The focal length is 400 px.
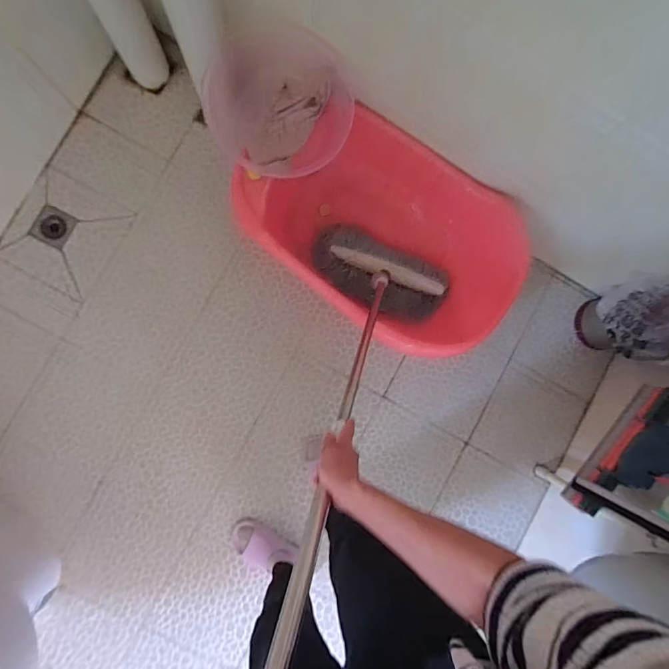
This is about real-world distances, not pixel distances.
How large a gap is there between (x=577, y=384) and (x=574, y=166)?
688mm

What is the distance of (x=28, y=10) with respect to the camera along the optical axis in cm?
93.0

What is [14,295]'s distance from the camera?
1.16m

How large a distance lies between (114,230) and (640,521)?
153.6 centimetres

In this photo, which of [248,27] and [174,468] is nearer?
[248,27]

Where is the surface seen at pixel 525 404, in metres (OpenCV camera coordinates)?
(0.626, 0.231, 1.314)

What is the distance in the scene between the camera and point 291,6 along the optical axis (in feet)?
2.87

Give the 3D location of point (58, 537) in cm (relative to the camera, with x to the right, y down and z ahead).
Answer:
(-78.0, 57.3, 113.1)

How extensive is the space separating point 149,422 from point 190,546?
0.39m

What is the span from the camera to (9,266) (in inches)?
45.67

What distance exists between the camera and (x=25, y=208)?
117.5cm

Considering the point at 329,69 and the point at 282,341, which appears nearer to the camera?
the point at 329,69

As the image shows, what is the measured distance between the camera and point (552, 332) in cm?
133.7

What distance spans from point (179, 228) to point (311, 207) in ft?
1.34

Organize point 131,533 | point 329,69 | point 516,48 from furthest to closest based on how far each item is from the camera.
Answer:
1. point 131,533
2. point 329,69
3. point 516,48

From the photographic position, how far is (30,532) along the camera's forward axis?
1.09 metres

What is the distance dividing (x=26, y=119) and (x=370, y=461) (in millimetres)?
1366

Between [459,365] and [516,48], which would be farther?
[459,365]

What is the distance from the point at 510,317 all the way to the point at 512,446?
0.42 m

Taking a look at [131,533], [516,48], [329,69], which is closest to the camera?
[516,48]

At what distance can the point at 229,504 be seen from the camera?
3.917ft

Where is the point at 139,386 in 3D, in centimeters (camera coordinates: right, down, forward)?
(-57.8, 15.5, 118.9)

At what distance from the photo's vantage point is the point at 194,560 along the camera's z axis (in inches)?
46.66
